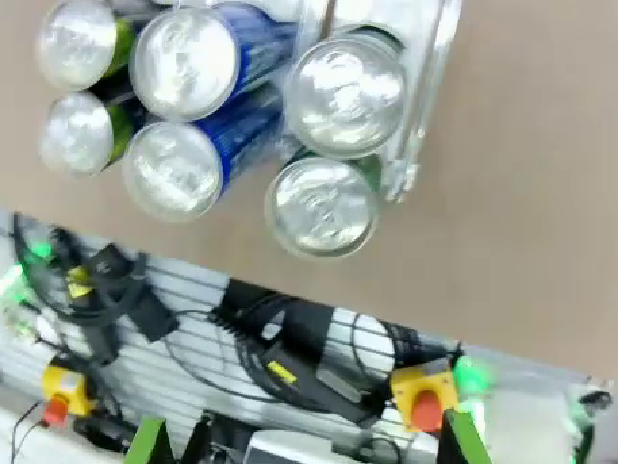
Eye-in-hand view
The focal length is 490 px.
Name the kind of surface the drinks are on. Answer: a plain tan tabletop
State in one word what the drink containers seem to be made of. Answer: metal
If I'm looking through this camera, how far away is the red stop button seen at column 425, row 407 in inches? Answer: 20.4
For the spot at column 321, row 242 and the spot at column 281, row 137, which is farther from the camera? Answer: spot at column 281, row 137
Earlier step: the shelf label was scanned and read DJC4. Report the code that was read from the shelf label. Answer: DJC4
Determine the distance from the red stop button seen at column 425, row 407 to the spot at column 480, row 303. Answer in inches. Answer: 7.3
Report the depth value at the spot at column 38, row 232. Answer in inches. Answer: 24.9
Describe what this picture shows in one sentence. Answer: Several drink cans lie grouped at the edge of a tan surface, with a metal frame, black cables and yellow boxes with red buttons alongside it.
